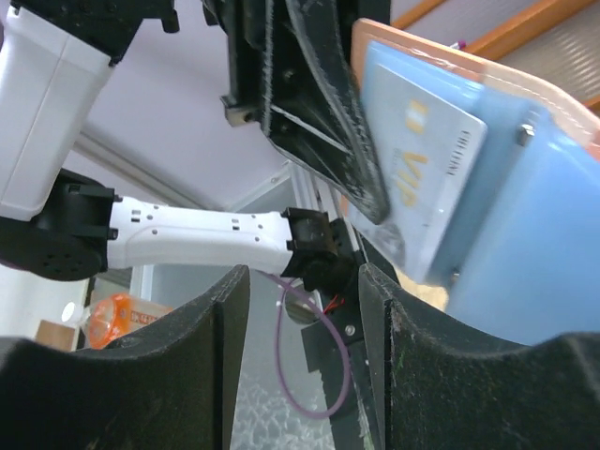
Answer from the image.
Query: Judging from the image, how far is pixel column 170, row 138 from pixel column 352, row 30 in cm? Number only.
Result: 56.4
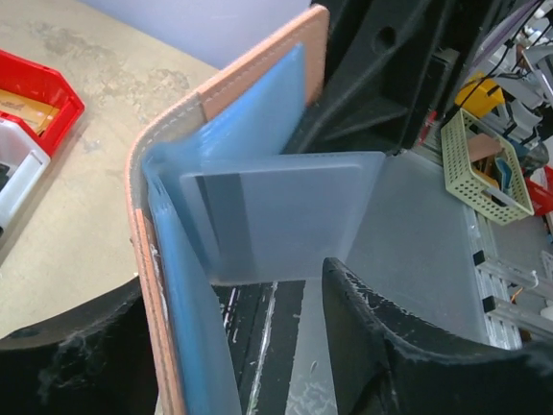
Query: Judging from the image, how far is pixel column 358, row 144 from pixel column 253, row 397 in cm? Number only.
Result: 40.9
